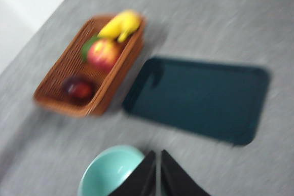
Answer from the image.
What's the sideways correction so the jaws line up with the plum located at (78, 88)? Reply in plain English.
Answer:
In the left-right direction, the plum located at (78, 88) is displaced from the claw by 17.2 centimeters to the left.
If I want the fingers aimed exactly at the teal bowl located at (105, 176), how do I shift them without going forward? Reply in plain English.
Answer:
To center the teal bowl located at (105, 176) on the tool axis, the gripper moves 8.9 centimeters to the left and 18.8 centimeters down.
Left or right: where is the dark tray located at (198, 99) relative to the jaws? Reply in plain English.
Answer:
The dark tray located at (198, 99) lies to the gripper's right.
